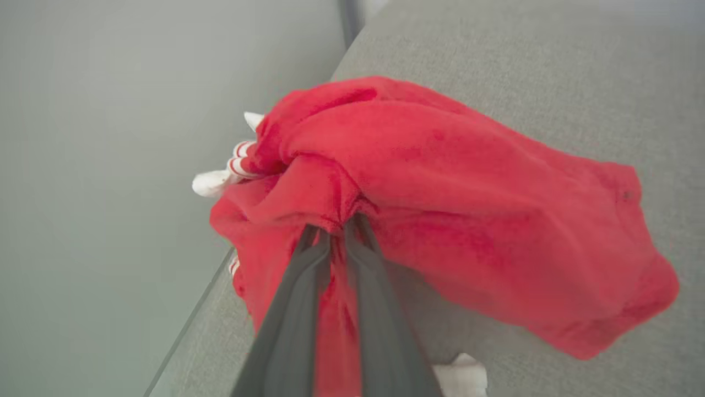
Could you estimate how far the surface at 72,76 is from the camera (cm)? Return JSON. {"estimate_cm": 22.3}
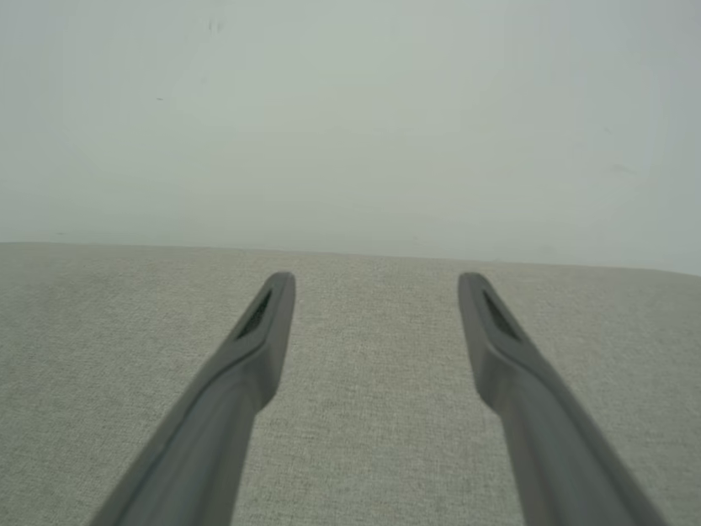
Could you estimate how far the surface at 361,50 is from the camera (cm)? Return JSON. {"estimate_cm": 52.5}
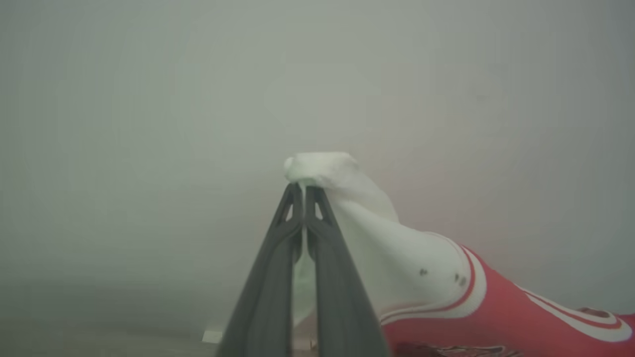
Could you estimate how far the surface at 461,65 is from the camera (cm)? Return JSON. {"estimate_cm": 23.0}
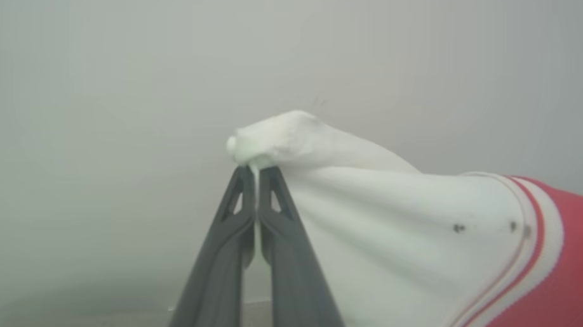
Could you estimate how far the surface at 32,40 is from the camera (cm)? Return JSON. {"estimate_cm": 33.1}
